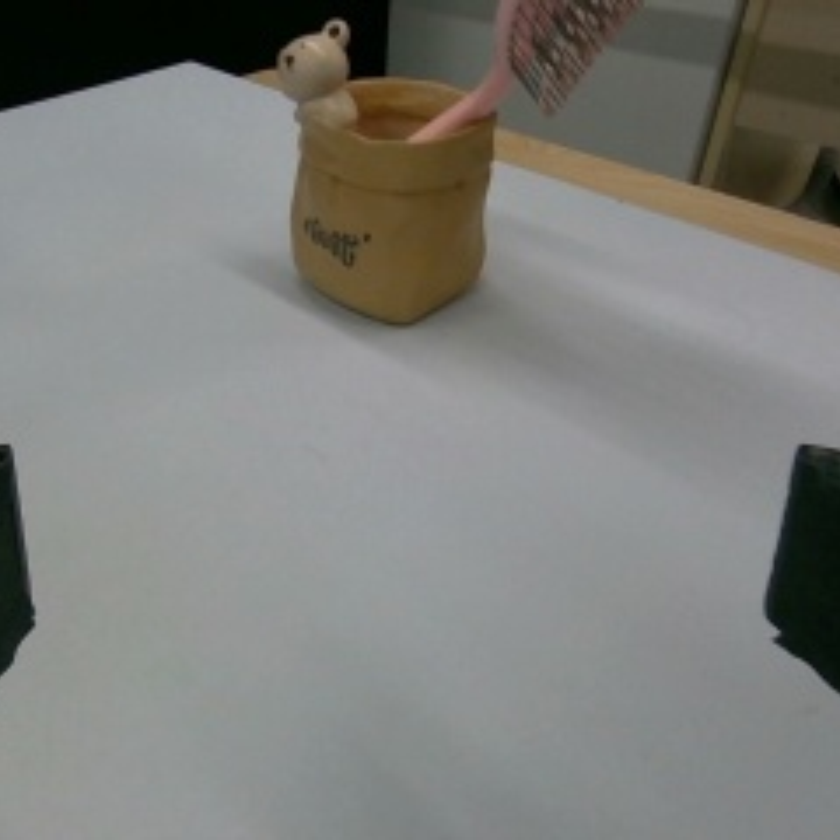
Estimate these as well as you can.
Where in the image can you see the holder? <393, 201>
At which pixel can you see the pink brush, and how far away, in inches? <540, 54>, 10 inches
